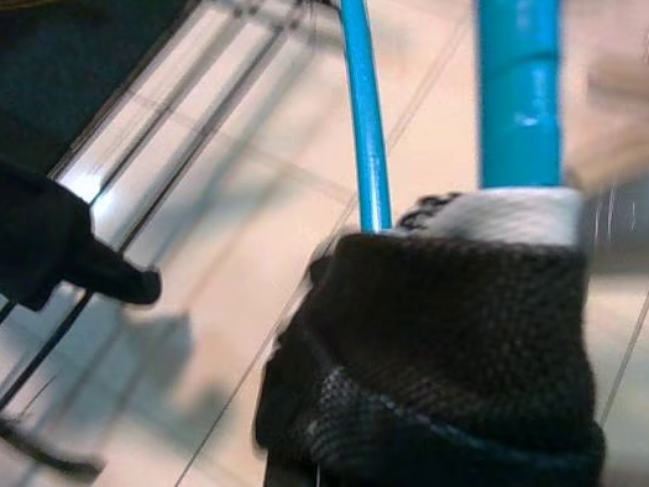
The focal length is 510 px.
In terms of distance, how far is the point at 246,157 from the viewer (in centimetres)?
101.1

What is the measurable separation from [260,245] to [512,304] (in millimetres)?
880

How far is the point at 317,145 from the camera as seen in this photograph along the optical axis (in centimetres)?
101.1

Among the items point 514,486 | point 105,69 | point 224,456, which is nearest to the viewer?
point 514,486

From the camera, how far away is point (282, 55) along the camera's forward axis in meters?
1.118

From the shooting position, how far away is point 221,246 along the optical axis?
943 millimetres

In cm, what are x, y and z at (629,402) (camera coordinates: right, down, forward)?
(48.3, 25.1, 78.4)

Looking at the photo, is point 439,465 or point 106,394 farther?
point 106,394

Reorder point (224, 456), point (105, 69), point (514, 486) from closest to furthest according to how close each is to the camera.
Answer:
point (514, 486) → point (224, 456) → point (105, 69)

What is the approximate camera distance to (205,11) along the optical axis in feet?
3.913

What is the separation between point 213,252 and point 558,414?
90.7 cm

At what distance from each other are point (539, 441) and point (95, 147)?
114.6 centimetres

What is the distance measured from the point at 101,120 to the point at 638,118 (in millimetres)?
1071

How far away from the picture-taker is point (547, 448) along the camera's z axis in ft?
0.217

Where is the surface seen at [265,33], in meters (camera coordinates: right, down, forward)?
(-0.134, -0.475, 1.140)

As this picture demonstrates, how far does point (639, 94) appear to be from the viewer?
2.990ft

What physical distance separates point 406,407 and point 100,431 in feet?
3.011

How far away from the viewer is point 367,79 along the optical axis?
0.122 m

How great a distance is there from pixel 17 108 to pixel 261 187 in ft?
1.988

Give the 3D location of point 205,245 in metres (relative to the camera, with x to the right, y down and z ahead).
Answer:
(-0.221, 0.003, 0.948)

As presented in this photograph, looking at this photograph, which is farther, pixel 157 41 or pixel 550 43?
pixel 157 41

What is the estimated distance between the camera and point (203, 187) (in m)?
0.997

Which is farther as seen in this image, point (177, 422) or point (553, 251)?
point (177, 422)
